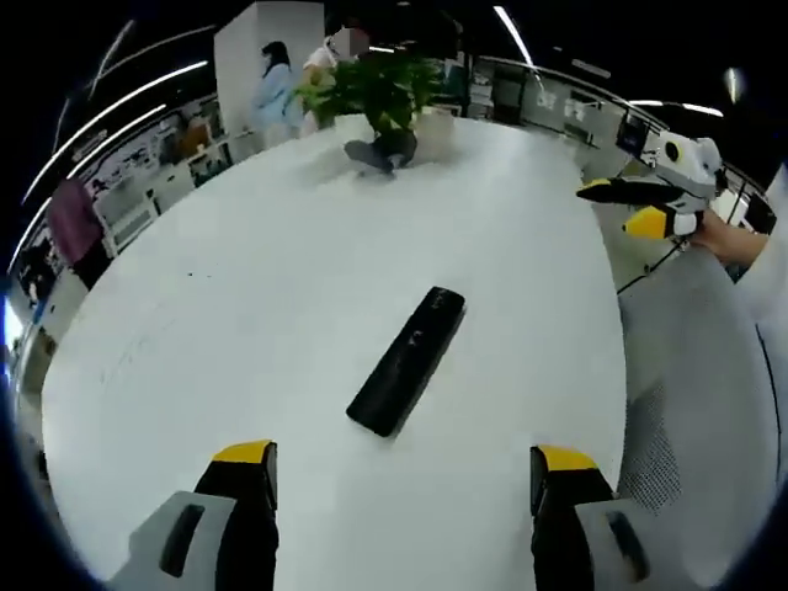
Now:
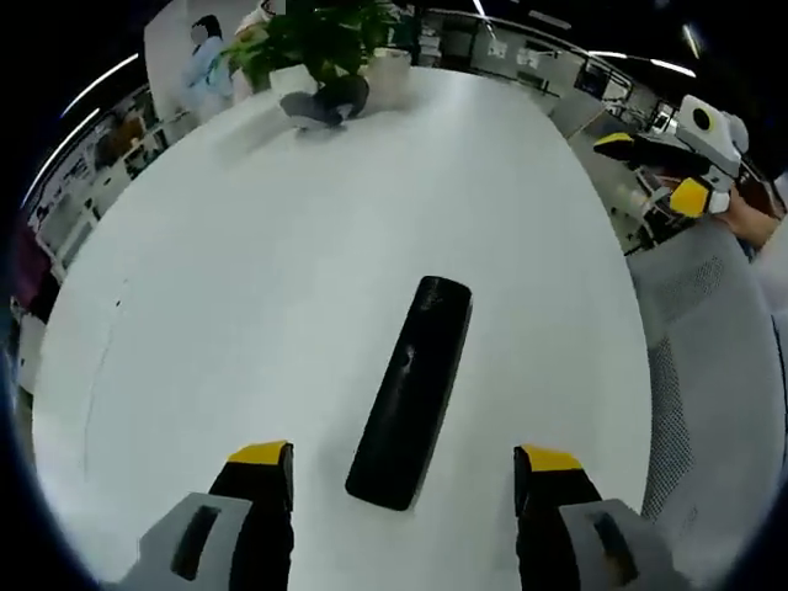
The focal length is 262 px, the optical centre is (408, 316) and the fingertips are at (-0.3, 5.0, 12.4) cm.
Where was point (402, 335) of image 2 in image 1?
[407, 324]
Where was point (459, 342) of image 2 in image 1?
[451, 332]
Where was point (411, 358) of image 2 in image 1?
[418, 335]
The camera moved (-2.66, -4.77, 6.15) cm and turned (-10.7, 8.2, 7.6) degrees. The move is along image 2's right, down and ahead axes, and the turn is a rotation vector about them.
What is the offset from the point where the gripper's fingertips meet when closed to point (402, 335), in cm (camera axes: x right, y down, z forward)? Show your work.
In image 1: (407, 324)
Lens distortion: small
With the camera's turn undone = (407, 324) rotated by (10.7, -8.2, -7.6) degrees = (367, 277)
Shift in y = 277 − 335 = -58 px
Pixels from centre = 277 − 316 = -39 px
Depth = (focal length × move down − pixels from centre × move ahead) / shift = (262 × (-4.77) − (-39) × 6.15) / (-58) = (-1249.74 − (-239.85)) / (-58) = -1009.89 / (-58) = 17.4 cm
Right of the camera = (x − centre x) × depth / focal length = (402 − 408) × 17.4 / 262 = -0.4 cm
Down from the camera = (y − centre y) × depth / focal length = (335 − 316) × 17.4 / 262 = 1.3 cm
Offset = (right, down, depth) − fingertips = (-0.4, 1.3, 17.4) − (-0.3, 5.0, 12.4) = (-0.1, -3.7, 5.0) cm
Between the fingers? no
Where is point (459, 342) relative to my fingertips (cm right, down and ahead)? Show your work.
In image 1: (451, 332)
Lens distortion: small
With the camera's turn undone = (451, 332) rotated by (10.7, -8.2, -7.6) degrees = (412, 280)
Shift in y = 280 − 342 = -62 px
Pixels from centre = 280 − 316 = -36 px
Depth = (focal length × move down − pixels from centre × move ahead) / shift = (262 × (-4.77) − (-36) × 6.15) / (-62) = (-1249.74 − (-221.4)) / (-62) = -1028.34 / (-62) = 16.6 cm
Right of the camera = (x − centre x) × depth / focal length = (459 − 408) × 16.6 / 262 = 3.2 cm
Down from the camera = (y − centre y) × depth / focal length = (342 − 316) × 16.6 / 262 = 1.6 cm
Offset = (right, down, depth) − fingertips = (3.2, 1.6, 16.6) − (-0.3, 5.0, 12.4) = (3.5, -3.4, 4.2) cm
Between the fingers? no
